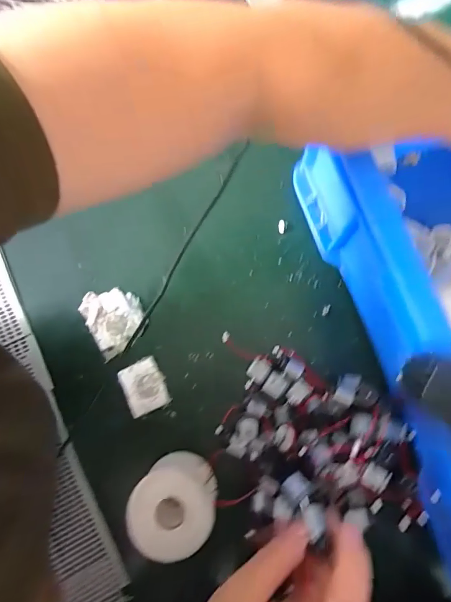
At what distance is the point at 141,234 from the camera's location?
0.39 meters

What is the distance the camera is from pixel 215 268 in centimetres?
38.9

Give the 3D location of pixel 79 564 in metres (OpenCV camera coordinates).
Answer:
(-0.124, 0.224, 0.334)

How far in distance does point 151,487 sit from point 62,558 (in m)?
0.12

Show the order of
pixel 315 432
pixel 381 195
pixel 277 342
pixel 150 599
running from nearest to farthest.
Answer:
pixel 381 195 → pixel 315 432 → pixel 277 342 → pixel 150 599

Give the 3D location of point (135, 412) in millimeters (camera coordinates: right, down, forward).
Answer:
(-85, 104, 368)

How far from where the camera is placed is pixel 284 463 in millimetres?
343

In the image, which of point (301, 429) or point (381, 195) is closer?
point (381, 195)

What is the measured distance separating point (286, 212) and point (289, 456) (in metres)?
0.23

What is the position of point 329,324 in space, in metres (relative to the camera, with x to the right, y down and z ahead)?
(0.102, 0.023, 0.386)

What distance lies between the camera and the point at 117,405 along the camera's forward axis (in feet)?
1.22

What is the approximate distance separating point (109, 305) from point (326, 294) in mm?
216

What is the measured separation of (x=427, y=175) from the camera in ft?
1.34

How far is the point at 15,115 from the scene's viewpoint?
15.9 centimetres

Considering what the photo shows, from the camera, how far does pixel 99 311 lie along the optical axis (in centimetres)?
38.6

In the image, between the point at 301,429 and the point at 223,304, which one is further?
the point at 223,304

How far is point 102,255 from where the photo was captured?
0.39m

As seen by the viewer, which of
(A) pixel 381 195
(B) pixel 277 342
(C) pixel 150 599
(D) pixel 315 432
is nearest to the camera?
(A) pixel 381 195

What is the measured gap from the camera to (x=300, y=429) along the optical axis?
35.0cm

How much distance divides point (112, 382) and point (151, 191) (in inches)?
7.22

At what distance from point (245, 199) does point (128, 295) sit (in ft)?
0.48

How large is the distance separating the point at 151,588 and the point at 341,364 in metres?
0.37
